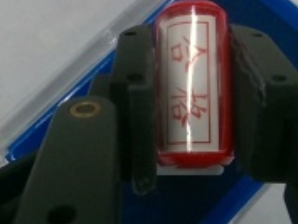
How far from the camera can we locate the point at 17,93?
17.3 cm

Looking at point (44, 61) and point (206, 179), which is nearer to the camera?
point (206, 179)

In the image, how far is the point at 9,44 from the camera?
17.8cm

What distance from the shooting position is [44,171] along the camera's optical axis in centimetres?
6.4

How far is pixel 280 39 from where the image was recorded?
15.3 cm

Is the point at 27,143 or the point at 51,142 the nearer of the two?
the point at 51,142

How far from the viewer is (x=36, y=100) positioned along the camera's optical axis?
171mm

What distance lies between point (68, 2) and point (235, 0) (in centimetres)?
8.1

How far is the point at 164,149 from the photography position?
103 mm

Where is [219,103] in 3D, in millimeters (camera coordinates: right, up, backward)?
(20, 2, -103)

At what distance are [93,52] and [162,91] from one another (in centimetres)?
7.8

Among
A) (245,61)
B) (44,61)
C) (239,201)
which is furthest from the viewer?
(44,61)

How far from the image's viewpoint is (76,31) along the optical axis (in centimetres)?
17.6

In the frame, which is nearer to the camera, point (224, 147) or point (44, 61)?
point (224, 147)

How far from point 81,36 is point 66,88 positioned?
2.6 cm

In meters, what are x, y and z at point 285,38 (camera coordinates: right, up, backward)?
(0.059, 0.032, -0.153)

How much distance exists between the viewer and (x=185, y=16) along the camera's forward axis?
10.5cm

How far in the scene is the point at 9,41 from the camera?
17.8 centimetres

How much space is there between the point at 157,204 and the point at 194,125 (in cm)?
5.5

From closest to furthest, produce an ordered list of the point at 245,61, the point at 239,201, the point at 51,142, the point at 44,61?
the point at 51,142, the point at 245,61, the point at 239,201, the point at 44,61

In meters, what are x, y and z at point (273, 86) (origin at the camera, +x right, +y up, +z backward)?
(0.028, 0.006, -0.080)

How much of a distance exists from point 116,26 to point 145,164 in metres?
0.10

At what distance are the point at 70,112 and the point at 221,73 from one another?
46mm
